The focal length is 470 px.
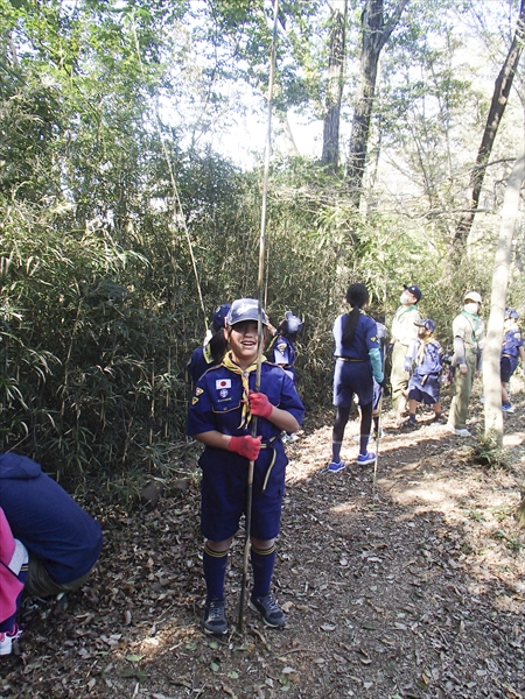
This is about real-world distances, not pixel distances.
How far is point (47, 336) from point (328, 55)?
8832 millimetres

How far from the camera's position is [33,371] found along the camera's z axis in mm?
3004

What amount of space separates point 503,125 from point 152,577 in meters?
15.7

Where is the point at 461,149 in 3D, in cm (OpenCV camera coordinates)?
(631, -635, 1503)

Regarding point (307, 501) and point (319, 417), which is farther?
point (319, 417)

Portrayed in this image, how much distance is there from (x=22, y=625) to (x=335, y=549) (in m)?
1.86

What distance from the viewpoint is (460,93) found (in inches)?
388

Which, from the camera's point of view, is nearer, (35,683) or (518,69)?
(35,683)

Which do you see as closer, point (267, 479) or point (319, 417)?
point (267, 479)

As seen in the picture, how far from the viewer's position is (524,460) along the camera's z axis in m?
4.86

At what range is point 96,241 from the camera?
3.28 m

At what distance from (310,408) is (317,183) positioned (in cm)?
367

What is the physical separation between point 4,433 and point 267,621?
1.90m

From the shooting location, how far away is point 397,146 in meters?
10.0

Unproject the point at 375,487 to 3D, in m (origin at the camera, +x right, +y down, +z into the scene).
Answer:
(0.94, 1.16, 3.97)

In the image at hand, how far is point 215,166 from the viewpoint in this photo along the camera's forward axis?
492 centimetres

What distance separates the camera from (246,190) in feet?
17.8

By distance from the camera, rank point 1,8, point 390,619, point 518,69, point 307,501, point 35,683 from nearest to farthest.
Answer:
point 35,683, point 390,619, point 307,501, point 1,8, point 518,69

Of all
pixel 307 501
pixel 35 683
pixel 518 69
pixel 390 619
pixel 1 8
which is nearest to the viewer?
pixel 35 683

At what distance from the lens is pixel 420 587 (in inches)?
109

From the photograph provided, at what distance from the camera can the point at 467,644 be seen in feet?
7.73

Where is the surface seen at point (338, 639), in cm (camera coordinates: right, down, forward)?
(38, 144, 235)

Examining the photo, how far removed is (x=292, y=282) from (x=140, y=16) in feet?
14.8
